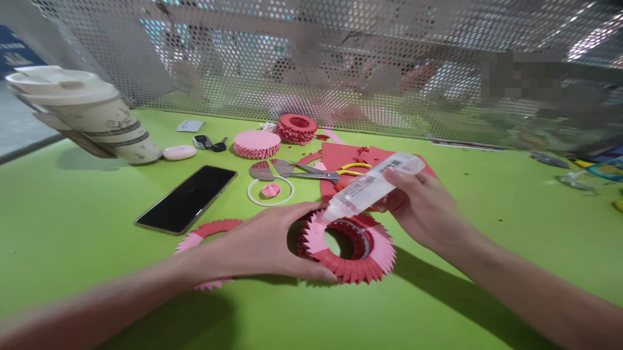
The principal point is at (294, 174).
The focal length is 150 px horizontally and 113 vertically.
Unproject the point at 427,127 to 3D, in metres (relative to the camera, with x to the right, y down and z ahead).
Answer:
(0.522, -0.246, 0.601)

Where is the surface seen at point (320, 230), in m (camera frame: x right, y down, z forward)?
(0.033, 0.092, 0.191)

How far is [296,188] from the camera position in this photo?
12.27 inches

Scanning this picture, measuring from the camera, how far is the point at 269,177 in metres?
0.322

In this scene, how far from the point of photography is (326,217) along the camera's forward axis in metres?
0.192

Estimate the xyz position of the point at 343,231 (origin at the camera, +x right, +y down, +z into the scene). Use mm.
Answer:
(79, 121, 248)

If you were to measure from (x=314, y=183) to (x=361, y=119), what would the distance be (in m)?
0.436

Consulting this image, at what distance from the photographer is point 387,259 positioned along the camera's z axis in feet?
0.571

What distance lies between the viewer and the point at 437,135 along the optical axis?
1.888ft

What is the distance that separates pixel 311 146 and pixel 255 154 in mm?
167

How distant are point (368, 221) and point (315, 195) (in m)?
0.116

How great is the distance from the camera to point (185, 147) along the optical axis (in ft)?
1.117

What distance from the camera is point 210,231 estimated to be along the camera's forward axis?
227mm

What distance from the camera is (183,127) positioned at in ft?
1.392

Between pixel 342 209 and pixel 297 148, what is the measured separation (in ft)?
0.929

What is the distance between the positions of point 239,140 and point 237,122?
167mm

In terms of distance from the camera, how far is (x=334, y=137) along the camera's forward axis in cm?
48.8
